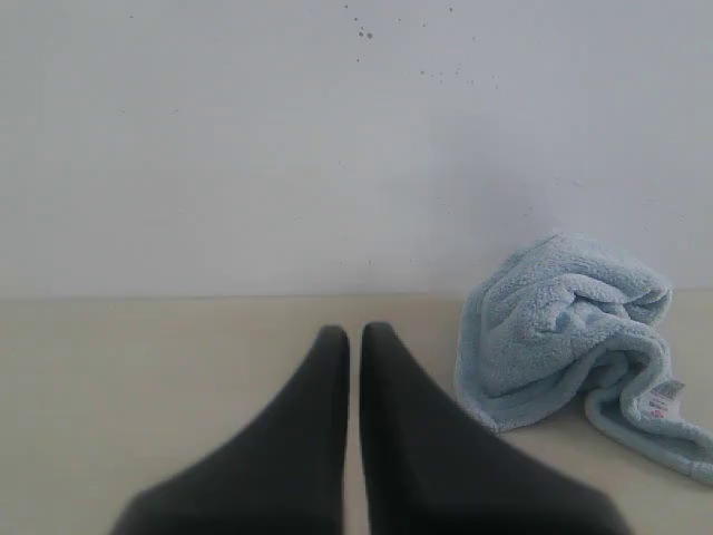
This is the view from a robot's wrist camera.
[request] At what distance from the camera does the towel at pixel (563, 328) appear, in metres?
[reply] 0.475 m
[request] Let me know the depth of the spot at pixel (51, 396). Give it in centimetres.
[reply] 49.5 cm
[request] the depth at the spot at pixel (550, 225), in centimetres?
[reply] 69.7 cm
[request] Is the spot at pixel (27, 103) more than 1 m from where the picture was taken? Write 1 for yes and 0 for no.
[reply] 0
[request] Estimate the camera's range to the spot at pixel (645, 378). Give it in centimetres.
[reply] 45.5 cm
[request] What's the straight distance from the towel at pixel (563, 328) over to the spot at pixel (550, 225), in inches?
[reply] 9.9 in
